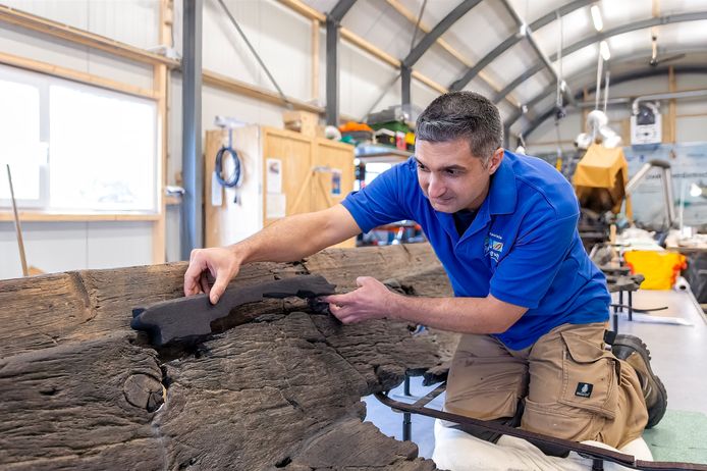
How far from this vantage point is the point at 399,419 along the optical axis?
322 cm

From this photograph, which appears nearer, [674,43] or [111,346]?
[111,346]

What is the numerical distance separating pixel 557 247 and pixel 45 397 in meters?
1.47

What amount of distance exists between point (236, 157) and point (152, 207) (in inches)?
34.9

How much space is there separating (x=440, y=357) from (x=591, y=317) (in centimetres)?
67

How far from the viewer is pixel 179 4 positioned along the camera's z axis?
4.87 m

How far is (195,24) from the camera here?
4.74 m

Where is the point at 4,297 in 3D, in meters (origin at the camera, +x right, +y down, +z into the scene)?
(-0.80, 0.14, 1.20)

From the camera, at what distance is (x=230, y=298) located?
1514mm

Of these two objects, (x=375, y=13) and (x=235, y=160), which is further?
(x=375, y=13)

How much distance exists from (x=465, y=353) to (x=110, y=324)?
4.88ft

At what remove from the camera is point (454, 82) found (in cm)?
1036

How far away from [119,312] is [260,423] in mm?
472

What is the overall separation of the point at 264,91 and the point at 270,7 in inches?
39.4

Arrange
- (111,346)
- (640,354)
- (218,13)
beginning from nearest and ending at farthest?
(111,346)
(640,354)
(218,13)

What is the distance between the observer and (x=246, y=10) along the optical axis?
223 inches

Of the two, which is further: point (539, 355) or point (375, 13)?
point (375, 13)

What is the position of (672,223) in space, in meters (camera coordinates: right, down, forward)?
(5.12, -0.19, 8.34)

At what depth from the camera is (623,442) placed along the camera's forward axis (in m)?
2.09

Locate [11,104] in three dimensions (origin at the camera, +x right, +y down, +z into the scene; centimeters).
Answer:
(-241, -92, 367)

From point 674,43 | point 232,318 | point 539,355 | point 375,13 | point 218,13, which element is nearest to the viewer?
point 232,318

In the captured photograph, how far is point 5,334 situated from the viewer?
3.82ft

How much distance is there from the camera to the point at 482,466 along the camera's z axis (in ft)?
5.94
